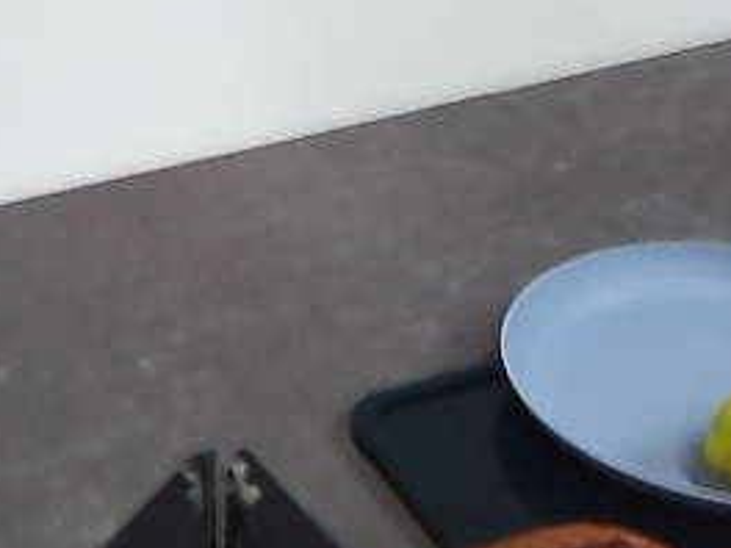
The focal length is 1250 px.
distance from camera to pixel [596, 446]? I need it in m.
0.59 meters
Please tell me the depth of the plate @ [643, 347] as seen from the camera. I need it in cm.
66 centimeters
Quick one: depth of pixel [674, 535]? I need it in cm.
55 centimeters
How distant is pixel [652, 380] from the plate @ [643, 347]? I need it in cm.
3 centimeters
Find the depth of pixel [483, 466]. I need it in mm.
590 millimeters
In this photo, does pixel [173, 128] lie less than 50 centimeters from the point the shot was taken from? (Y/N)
N
